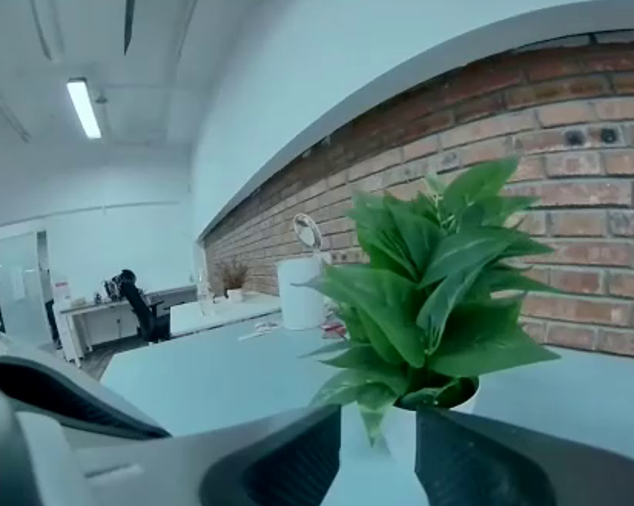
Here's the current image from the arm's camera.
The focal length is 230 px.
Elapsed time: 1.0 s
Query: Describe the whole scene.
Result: A gripper reaches over a pale tabletop toward a plant with big green leaves. A white container and a few small items sit further along the table, beside a wall. In the background there is an office-like area with a desk and a dark chair.
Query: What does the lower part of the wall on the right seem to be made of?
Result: It seems to be made of reddish-brown bricks.
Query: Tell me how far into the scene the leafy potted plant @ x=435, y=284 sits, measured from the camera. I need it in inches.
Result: 5.4 inches.
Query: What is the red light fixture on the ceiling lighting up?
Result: The lit ceiling fixture is white, not red, and it lights the room.
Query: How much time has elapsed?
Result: 1.0 s
